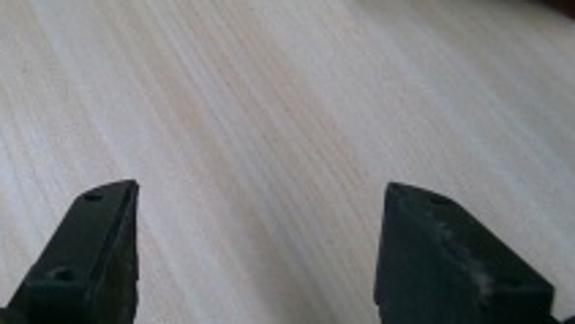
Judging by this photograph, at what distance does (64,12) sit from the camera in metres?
0.180

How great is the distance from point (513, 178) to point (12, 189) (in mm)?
136

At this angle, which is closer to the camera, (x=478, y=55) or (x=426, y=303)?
(x=426, y=303)

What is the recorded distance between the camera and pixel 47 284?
6.7cm

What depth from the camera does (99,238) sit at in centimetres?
8.0

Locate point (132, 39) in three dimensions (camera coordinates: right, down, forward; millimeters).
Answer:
(-47, -37, 175)

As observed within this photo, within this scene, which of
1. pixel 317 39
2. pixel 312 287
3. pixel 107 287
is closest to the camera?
pixel 107 287

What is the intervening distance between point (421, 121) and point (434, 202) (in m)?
0.066

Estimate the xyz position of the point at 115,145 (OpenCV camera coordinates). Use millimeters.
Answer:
(-50, -5, 165)

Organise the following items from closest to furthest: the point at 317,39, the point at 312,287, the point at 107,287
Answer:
the point at 107,287 → the point at 312,287 → the point at 317,39

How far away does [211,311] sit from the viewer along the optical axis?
149 mm

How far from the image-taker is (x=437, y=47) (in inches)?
6.49

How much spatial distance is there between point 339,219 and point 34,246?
0.279 feet

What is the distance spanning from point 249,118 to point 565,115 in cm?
7.8

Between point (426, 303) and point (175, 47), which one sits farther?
point (175, 47)

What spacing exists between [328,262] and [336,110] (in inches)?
1.61

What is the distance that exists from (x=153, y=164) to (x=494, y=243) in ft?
0.338

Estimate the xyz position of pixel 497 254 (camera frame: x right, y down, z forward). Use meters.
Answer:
(0.026, 0.012, 0.080)

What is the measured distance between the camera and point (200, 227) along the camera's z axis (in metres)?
0.156

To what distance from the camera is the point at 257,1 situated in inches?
6.87

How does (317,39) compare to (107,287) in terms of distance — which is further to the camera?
(317,39)

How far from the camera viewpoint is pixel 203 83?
0.553ft

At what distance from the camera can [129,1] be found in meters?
0.179
